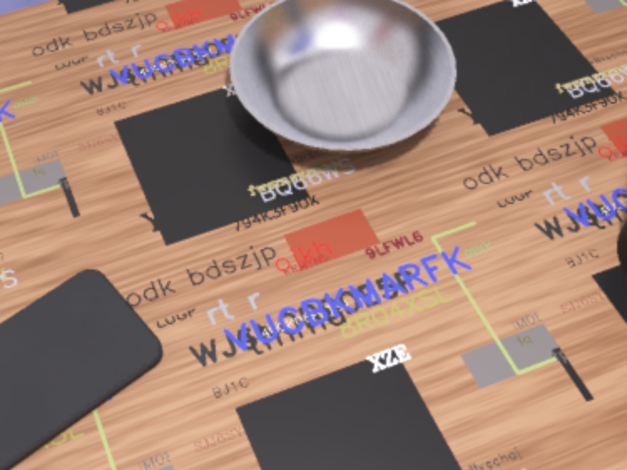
The camera sees the bowl located at 343,69 at a depth of 609 millimeters.
The phone located at 7,393 sits 455 millimeters from the camera.
Taking depth into account, point 340,79 and point 606,221 are 193 millimeters apart.
